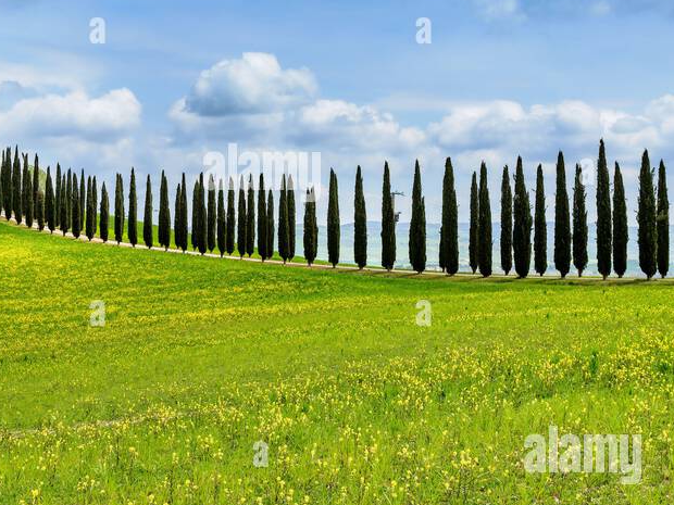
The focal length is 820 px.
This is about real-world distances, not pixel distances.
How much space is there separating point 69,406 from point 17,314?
2766 cm

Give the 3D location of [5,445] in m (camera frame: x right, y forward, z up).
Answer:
(-8.06, 19.32, -4.71)

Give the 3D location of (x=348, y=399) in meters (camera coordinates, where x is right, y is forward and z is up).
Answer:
(0.24, 21.40, -3.80)

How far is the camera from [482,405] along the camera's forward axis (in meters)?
19.5

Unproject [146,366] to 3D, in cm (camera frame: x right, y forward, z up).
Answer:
(-782, 3281, -466)

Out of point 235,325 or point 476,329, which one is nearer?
point 476,329

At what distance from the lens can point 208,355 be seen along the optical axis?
33.9 m

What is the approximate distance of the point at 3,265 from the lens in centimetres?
6854

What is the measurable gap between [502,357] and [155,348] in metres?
18.8

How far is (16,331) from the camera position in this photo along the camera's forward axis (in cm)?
4505

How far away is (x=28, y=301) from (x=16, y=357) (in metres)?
18.0

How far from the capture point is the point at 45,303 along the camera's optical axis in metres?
54.3

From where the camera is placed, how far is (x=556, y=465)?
14.5m

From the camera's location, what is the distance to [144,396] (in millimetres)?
25692

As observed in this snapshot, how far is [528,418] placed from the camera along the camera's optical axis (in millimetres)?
17754

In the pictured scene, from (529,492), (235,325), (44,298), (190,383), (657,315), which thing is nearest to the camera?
(529,492)

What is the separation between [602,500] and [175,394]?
51.1 ft

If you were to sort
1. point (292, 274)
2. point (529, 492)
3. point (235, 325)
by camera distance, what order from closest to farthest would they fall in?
1. point (529, 492)
2. point (235, 325)
3. point (292, 274)

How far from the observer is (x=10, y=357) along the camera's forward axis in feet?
124

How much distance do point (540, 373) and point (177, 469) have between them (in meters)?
11.0

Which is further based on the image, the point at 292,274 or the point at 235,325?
the point at 292,274

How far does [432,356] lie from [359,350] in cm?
469

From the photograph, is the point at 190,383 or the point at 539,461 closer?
the point at 539,461
